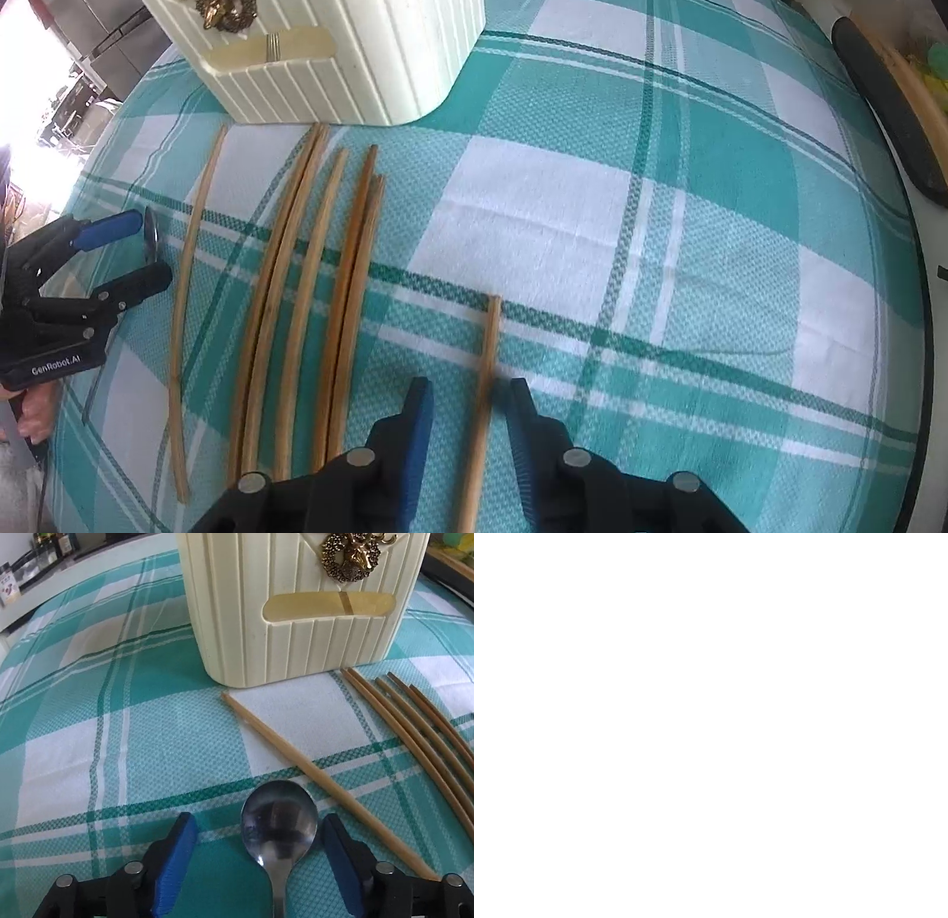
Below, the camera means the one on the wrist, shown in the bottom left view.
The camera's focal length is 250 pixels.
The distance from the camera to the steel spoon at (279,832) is 9.6 cm.
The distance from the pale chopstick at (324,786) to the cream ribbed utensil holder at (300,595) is 10.5 cm.
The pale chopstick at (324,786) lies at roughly 12.3 cm from the camera.
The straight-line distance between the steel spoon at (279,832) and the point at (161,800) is 6.6 cm.
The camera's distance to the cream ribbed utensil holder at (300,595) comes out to 12.1 cm.
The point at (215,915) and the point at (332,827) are 6.8 cm apart.
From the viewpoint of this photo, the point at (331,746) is 14.0 cm away.
